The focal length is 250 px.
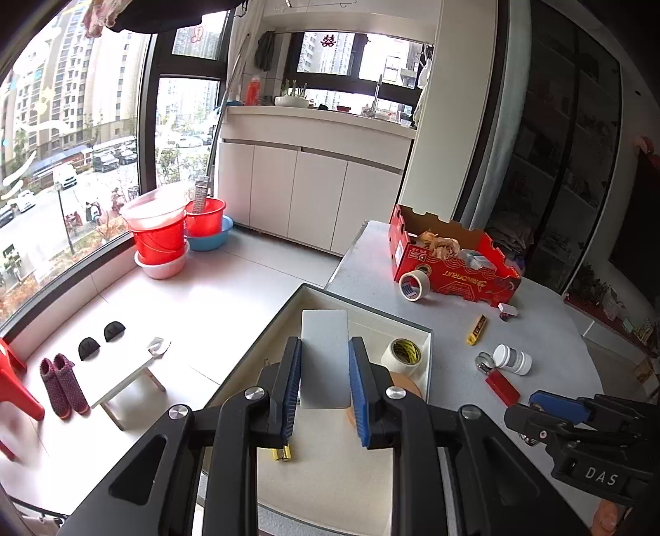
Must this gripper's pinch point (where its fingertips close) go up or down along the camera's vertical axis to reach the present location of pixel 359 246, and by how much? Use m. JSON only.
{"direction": "up", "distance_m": 0.117}

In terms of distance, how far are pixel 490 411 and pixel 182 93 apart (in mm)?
1855

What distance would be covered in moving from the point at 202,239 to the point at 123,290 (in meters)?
0.55

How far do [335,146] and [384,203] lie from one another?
0.39 m

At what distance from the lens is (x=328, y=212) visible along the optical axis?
1.38m

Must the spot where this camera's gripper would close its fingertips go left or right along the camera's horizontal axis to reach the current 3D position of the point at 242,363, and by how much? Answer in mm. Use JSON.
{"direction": "left", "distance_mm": 85}

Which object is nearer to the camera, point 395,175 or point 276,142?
point 395,175

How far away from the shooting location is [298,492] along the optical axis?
0.567 feet

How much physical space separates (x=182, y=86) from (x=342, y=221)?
130.5 centimetres

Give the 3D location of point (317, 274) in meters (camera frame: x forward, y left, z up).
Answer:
(1.407, 0.038, 0.038)

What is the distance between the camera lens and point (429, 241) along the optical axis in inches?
23.85

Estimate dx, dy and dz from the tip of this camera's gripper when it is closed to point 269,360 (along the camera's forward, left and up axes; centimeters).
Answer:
(16.0, 6.6, -6.1)

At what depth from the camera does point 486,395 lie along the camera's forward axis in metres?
0.29

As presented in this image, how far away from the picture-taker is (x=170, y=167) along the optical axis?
4.051 feet

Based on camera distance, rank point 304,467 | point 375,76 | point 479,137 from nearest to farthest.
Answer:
point 304,467, point 479,137, point 375,76

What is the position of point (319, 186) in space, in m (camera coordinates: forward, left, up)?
(1.309, 0.024, 0.516)

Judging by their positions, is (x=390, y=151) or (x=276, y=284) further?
(x=276, y=284)

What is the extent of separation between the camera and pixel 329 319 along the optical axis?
0.428 feet

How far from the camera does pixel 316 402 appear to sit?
11.1cm

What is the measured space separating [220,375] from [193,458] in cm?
88.5

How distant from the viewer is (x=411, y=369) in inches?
11.29

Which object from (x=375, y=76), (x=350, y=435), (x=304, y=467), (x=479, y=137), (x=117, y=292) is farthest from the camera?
(x=375, y=76)

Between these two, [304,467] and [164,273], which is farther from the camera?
[164,273]

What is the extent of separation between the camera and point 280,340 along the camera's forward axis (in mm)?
319

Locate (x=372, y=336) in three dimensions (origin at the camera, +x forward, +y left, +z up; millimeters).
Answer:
(358, -71, -80)

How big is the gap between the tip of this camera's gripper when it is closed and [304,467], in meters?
0.16

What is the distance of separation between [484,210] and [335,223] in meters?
0.80
